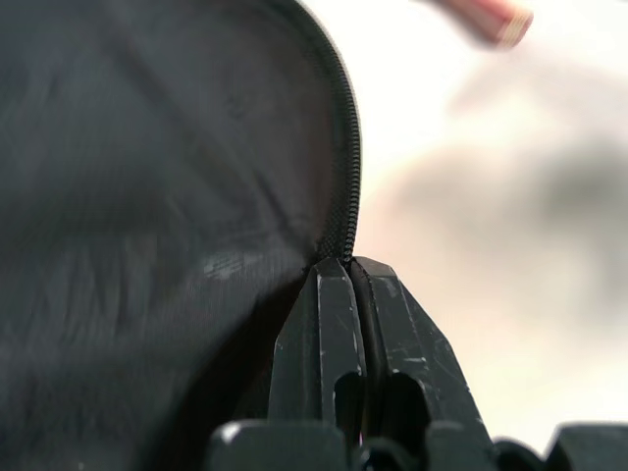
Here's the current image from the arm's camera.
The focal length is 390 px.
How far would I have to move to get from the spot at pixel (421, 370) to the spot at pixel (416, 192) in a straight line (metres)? They're about 0.130 m apart.
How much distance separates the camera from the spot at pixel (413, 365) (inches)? Roughly 2.4 in.
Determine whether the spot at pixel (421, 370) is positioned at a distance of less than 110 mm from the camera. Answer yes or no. yes
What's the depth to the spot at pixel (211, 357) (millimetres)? Roughly 95 mm from the viewpoint.
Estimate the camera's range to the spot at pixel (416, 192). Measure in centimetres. The camera is 18.0 cm from the spot at pixel (416, 192).
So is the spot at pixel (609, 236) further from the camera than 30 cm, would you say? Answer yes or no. no
